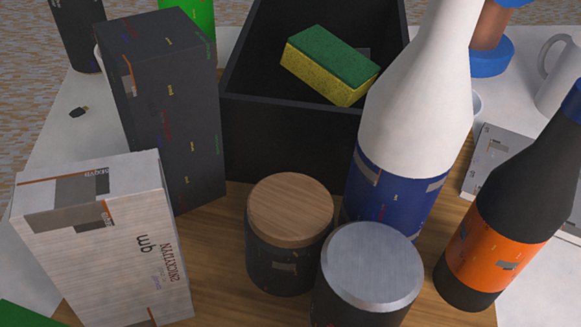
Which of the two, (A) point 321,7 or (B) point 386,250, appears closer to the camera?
(B) point 386,250

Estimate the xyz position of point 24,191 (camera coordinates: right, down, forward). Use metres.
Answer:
(-0.152, 0.016, 0.238)

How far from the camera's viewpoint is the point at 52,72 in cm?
172.4

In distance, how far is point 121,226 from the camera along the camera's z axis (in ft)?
0.841

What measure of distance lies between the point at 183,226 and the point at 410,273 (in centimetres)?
24.6

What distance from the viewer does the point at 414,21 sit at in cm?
223.5

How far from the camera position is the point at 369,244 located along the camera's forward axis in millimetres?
303

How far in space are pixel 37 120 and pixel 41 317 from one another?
4.557ft

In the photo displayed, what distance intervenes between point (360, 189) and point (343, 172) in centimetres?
11.7

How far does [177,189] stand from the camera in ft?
1.368

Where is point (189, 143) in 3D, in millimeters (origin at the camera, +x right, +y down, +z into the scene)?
(-94, -19, 386)

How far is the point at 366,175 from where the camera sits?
0.318 meters

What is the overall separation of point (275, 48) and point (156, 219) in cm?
47.9

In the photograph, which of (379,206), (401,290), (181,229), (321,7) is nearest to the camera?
(401,290)

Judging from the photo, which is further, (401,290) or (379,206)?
(379,206)

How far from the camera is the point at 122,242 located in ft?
0.877

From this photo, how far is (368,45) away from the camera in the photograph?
657 mm

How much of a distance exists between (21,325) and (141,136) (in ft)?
0.620

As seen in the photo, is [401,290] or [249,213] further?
[249,213]

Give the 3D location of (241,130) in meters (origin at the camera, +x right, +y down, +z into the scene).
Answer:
(-0.050, -0.034, 0.426)

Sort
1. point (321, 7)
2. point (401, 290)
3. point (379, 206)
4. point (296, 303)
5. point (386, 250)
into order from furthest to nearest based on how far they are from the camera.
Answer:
point (321, 7)
point (296, 303)
point (379, 206)
point (386, 250)
point (401, 290)

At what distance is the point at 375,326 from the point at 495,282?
127mm

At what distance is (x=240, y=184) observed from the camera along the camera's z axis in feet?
1.579
